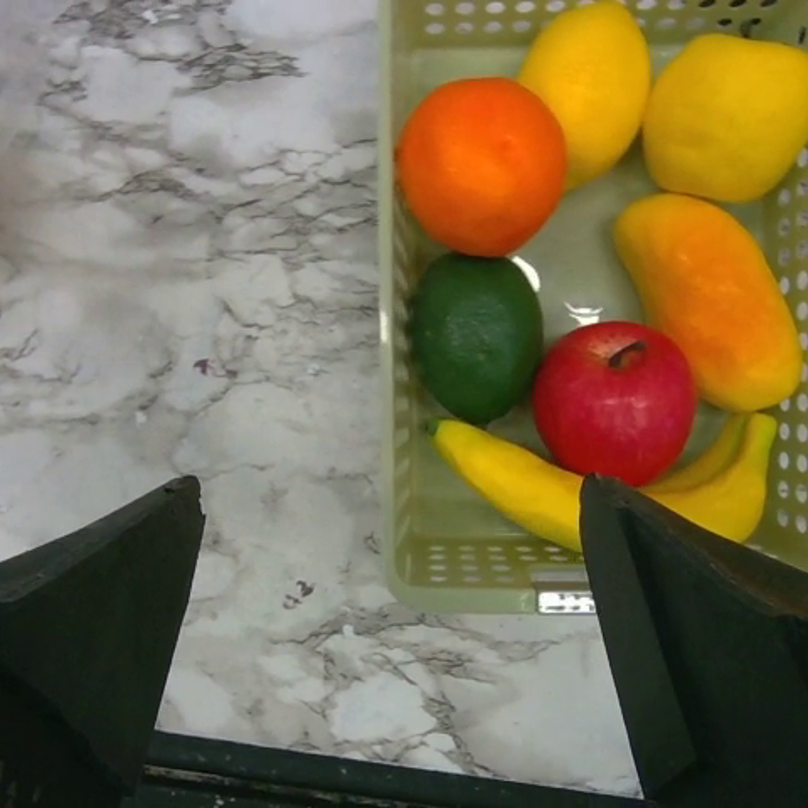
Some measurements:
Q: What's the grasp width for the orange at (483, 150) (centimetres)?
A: It measures about 7.1 cm.
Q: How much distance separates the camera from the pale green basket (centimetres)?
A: The camera is 32.8 cm from the pale green basket.
